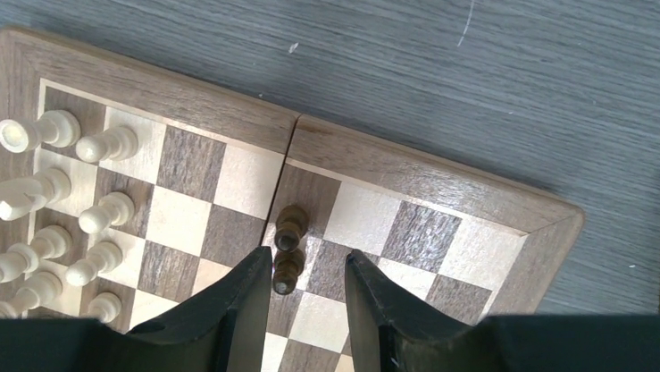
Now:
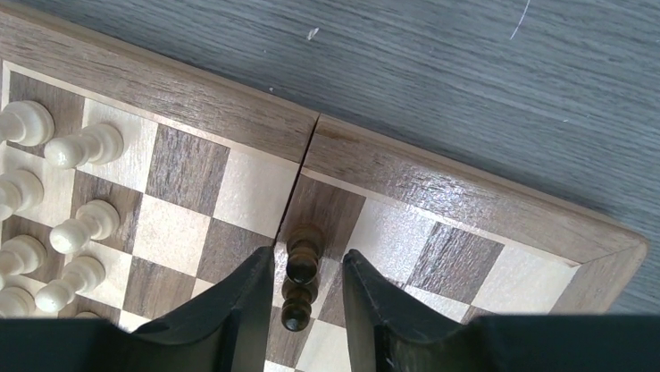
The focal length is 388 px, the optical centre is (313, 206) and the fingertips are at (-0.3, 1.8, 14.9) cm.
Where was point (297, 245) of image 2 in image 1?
[284, 222]
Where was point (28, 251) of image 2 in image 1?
[57, 238]
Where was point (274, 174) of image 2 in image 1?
[264, 164]
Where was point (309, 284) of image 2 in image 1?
[294, 254]
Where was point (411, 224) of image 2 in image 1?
[381, 204]
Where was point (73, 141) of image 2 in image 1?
[98, 139]
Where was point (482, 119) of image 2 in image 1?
[440, 114]
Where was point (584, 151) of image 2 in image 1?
[529, 138]
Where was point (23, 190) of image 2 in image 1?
[55, 185]
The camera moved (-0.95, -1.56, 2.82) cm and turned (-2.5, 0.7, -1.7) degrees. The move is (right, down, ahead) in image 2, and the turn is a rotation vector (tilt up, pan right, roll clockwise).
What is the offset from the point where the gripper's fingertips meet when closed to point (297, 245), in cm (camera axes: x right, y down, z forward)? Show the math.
Same point in image 1: (284, 222)
Lens distortion: small
Corrected for the turn = (284, 222) rotated by (2.5, -0.7, 1.7) degrees = (279, 204)
Shift in y = 204 - 245 = -41 px
Pixels from centre = 204 - 206 = -2 px
Depth = (focal length * move down - pixels from centre * move ahead) / shift = (388 * (-1.56) - (-2) * 2.82) / (-41) = (-605.28 - (-5.64)) / (-41) = -599.64 / (-41) = 14.6 cm
Right of the camera = (x - centre x) * depth / focal length = (297 - 313) * 14.6 / 388 = -0.6 cm
Down from the camera = (y - centre y) * depth / focal length = (245 - 206) * 14.6 / 388 = 1.5 cm
Offset = (right, down, depth) - fingertips = (-0.6, 1.5, 14.6) - (-0.3, 1.8, 14.9) = (-0.3, -0.3, -0.3) cm
Would the fingertips close on that exact spot? yes
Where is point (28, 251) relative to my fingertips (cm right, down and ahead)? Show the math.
Same point in image 1: (57, 238)
Lens distortion: small
Corrected for the turn = (57, 238) rotated by (2.5, -0.7, 1.7) degrees = (50, 213)
Shift in y = 213 - 251 = -38 px
Pixels from centre = 213 - 206 = 7 px
Depth = (focal length * move down - pixels from centre * move ahead) / shift = (388 * (-1.56) - 7 * 2.82) / (-38) = (-605.28 - 19.74) / (-38) = -625.02 / (-38) = 16.4 cm
Right of the camera ≈ -12.2 cm
Down from the camera ≈ 1.9 cm
Offset = (right, down, depth) - fingertips = (-12.2, 1.9, 16.4) - (-0.3, 1.8, 14.9) = (-11.9, 0.1, 1.5) cm
Would the fingertips close on that exact spot? no
